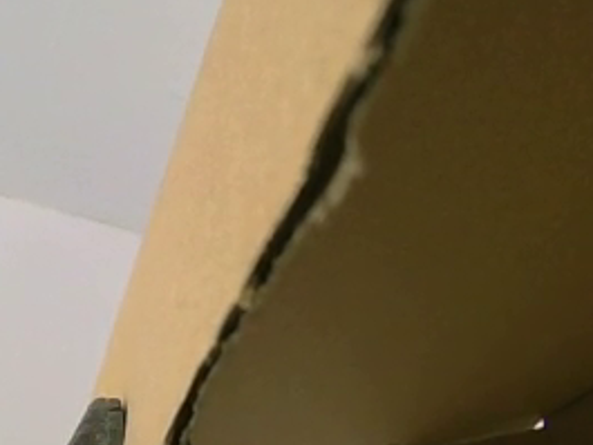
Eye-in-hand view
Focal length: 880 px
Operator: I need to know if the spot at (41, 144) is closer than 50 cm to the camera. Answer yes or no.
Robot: no
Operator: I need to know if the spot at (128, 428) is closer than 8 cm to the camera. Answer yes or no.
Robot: no
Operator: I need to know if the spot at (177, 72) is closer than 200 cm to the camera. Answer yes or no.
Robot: yes
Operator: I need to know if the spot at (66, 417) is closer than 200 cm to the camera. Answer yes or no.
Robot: yes
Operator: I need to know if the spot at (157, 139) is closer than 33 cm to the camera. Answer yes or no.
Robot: no
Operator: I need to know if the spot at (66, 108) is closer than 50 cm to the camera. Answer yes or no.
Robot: no
